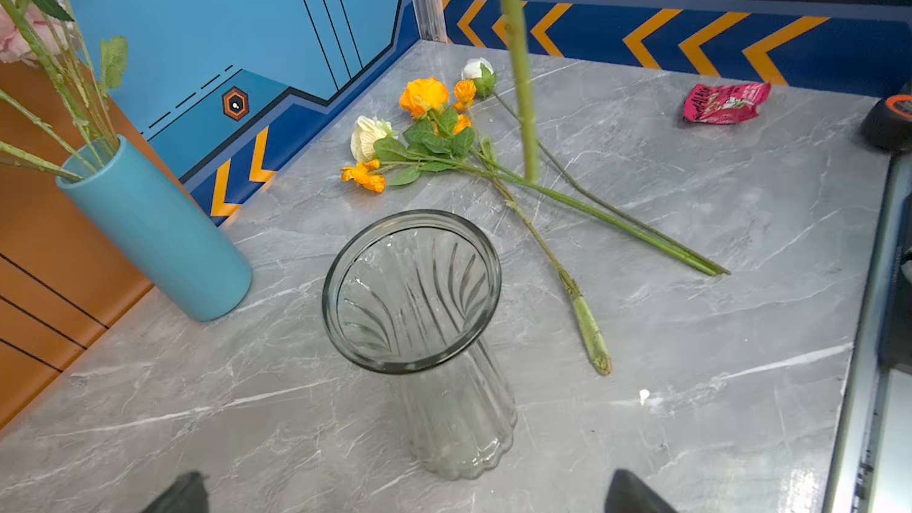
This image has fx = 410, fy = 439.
Placing cropped thumbnails of the pink packet at (717, 105) and the blue vase side by side in their original left-to-right order, which would be at the left end, the blue vase or the pink packet at (717, 105)?
the blue vase
Tapping the blue vase on its right edge sends it which way, toward the centre or away from the centre of the image?
away from the centre
